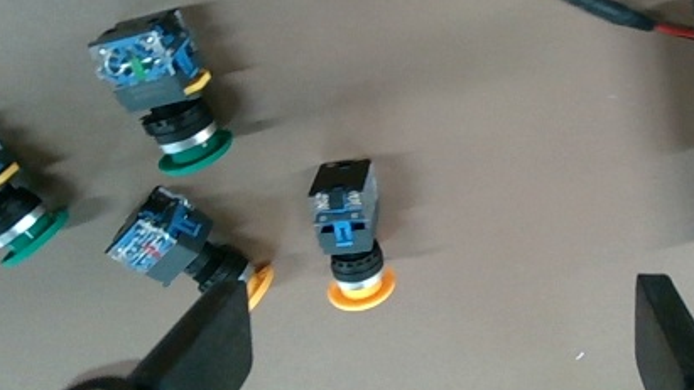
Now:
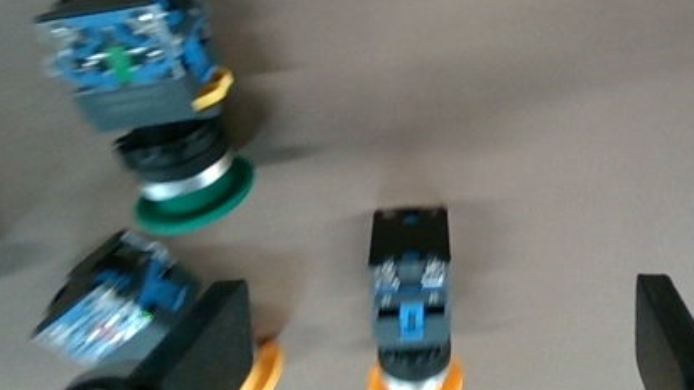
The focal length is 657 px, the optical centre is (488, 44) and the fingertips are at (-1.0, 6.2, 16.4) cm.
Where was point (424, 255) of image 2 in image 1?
[346, 188]
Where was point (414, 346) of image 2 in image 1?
[347, 252]
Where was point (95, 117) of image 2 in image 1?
[126, 103]
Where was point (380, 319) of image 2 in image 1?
[323, 234]
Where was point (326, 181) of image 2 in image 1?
[286, 144]
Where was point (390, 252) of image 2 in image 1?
[325, 186]
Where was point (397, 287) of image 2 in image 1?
[330, 210]
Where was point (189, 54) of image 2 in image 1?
[180, 61]
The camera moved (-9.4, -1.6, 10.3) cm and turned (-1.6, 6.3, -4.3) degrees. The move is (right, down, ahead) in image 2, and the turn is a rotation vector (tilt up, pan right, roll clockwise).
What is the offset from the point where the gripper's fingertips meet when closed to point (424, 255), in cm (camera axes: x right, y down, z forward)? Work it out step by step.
Same point in image 1: (346, 188)
Lens distortion: small
Corrected for the turn = (346, 188) rotated by (1.6, -6.3, 4.3) degrees = (259, 159)
Disparity in x = 259 − 424 = -165 px
Pixels from centre = 259 − 488 = -229 px
Depth = (focal length × move right − pixels from centre × move ahead) ÷ disparity = (657 × (-9.4) − (-229) × 10.3) ÷ (-165) = (-6175.8 − (-2358.7)) ÷ (-165) = -3817.1 ÷ (-165) = 23.1 cm
Right of the camera = (x − centre x) × depth ÷ focal length = (424 − 488) × 23.1 ÷ 657 = -2.3 cm
Down from the camera = (y − centre y) × depth ÷ focal length = (255 − 44) × 23.1 ÷ 657 = 7.4 cm
Offset = (right, down, depth) − fingertips = (-2.3, 7.4, 23.1) − (-1.0, 6.2, 16.4) = (-1.3, 1.2, 6.7) cm
Is that point where the fingertips would close? no
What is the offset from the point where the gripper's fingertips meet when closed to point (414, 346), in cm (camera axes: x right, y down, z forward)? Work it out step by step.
Same point in image 1: (347, 252)
Lens distortion: small
Corrected for the turn = (347, 252) rotated by (1.6, -6.3, 4.3) degrees = (256, 224)
Disparity in x = 256 − 414 = -158 px
Pixels from centre = 256 − 488 = -232 px
Depth = (focal length × move right − pixels from centre × move ahead) ÷ disparity = (657 × (-9.4) − (-232) × 10.3) ÷ (-158) = (-6175.8 − (-2389.6)) ÷ (-158) = -3786.2 ÷ (-158) = 24.0 cm
Right of the camera = (x − centre x) × depth ÷ focal length = (414 − 488) × 24.0 ÷ 657 = -2.7 cm
Down from the camera = (y − centre y) × depth ÷ focal length = (346 − 44) × 24.0 ÷ 657 = 11.0 cm
Offset = (right, down, depth) − fingertips = (-2.7, 11.0, 24.0) − (-1.0, 6.2, 16.4) = (-1.7, 4.8, 7.6) cm
Is that point where the fingertips would close? no
